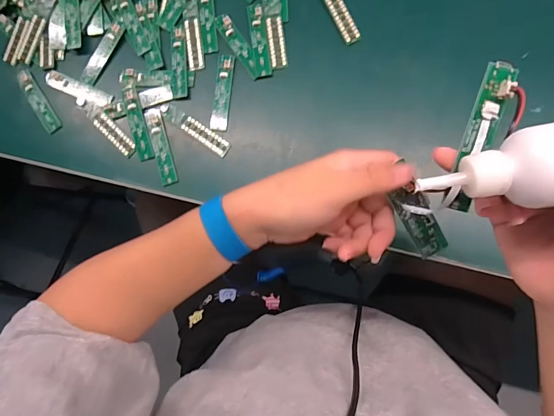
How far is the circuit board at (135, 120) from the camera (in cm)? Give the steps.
Opposite edges: (126, 69), (144, 161)
Physical span: about 10.3 cm
Span in the image = sqrt((144 - 126)^2 + (161 - 69)^2) = 94 px
Focal length: about 370 px
Depth = focal length * physical span / span in the image = 370 * 10.3 / 94 = 40.5 cm
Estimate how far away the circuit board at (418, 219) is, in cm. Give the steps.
Opposite edges: (401, 187), (434, 254)
Physical span: about 5.4 cm
Span in the image = sqrt((434 - 401)^2 + (254 - 187)^2) = 75 px
Depth = focal length * physical span / span in the image = 370 * 5.4 / 75 = 26.6 cm
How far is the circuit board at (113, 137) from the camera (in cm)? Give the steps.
Opposite edges: (95, 115), (133, 153)
Physical span: about 6.0 cm
Span in the image = sqrt((133 - 95)^2 + (153 - 115)^2) = 54 px
Depth = focal length * physical span / span in the image = 370 * 6.0 / 54 = 41.1 cm
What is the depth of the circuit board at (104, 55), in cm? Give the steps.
Opposite edges: (121, 22), (84, 83)
Physical span: about 8.0 cm
Span in the image = sqrt((121 - 84)^2 + (83 - 22)^2) = 71 px
Depth = focal length * physical span / span in the image = 370 * 8.0 / 71 = 41.7 cm
